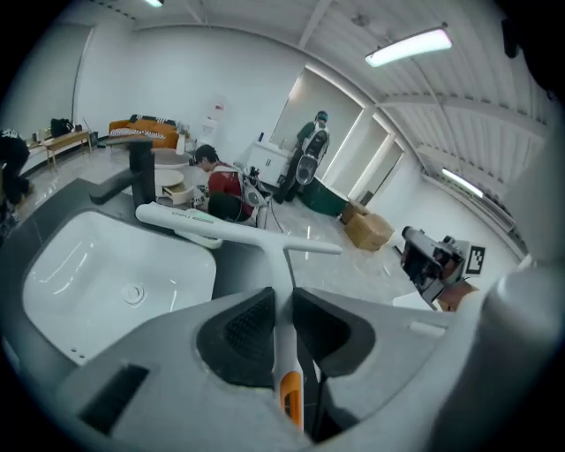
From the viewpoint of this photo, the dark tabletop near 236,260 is 0.30 m away.
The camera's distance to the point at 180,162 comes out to 1.14 m.
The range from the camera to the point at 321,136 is 1.72 m.
